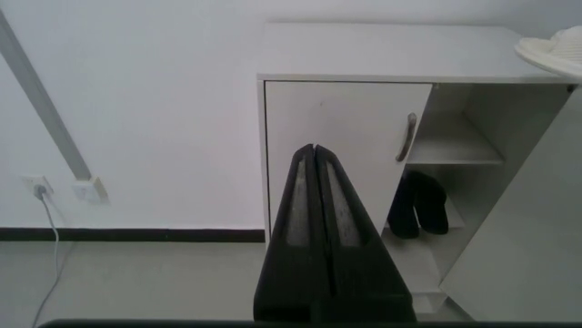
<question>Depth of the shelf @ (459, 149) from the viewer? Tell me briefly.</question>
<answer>646 mm, roughly.</answer>
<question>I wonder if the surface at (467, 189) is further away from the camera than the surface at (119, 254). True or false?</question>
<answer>false</answer>
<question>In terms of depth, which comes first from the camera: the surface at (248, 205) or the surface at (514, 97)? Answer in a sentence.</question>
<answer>Pretty sure it's the surface at (514, 97).</answer>
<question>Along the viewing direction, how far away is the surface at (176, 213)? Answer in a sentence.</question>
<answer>Its depth is about 1027 mm.</answer>
